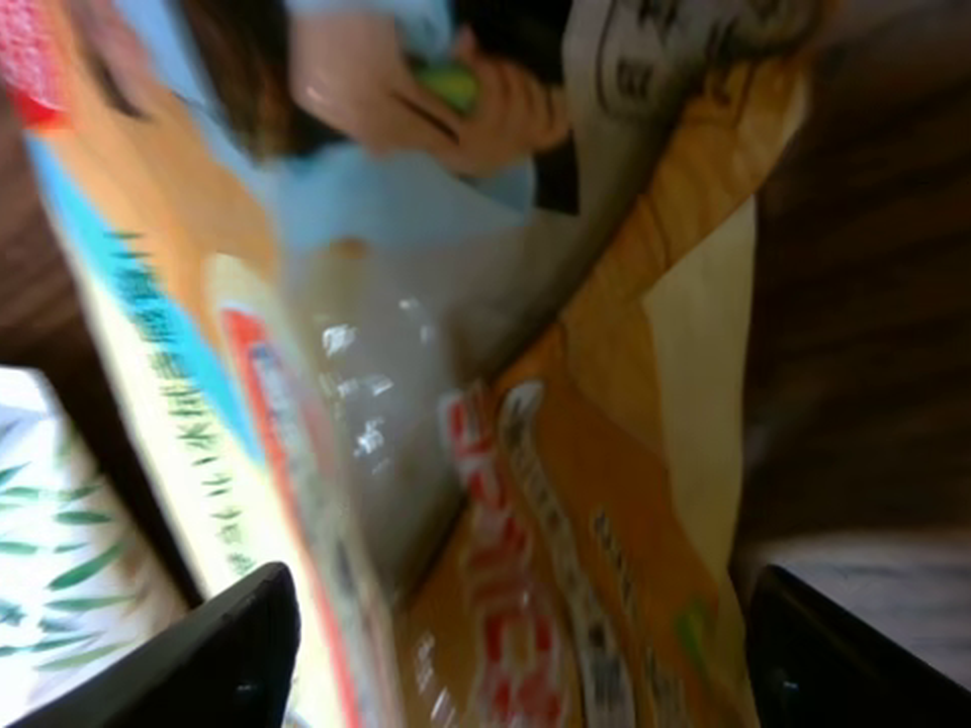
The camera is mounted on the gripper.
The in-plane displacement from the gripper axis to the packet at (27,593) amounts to 0.108 meters to the left and 0.035 meters down.
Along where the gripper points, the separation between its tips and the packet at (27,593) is 0.036 meters.
